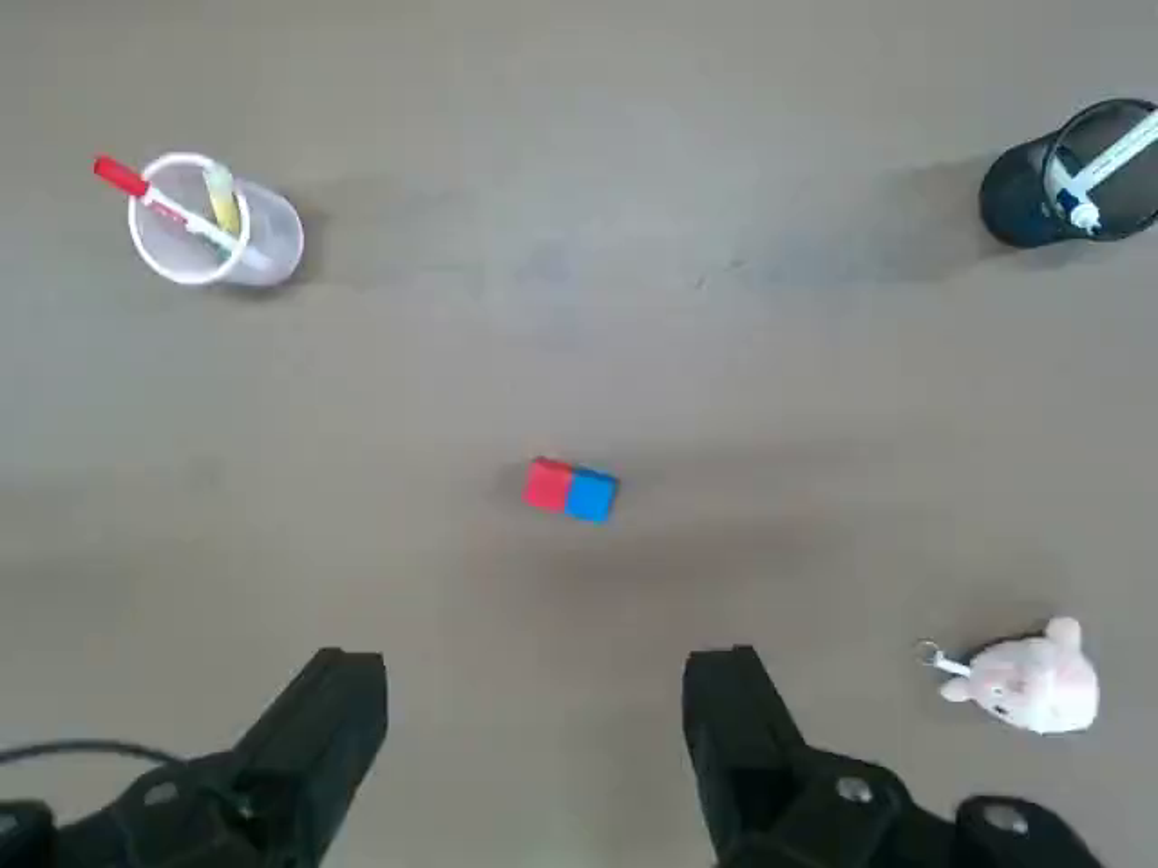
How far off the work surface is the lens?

60.2 cm

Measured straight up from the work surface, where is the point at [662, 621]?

0.0 cm

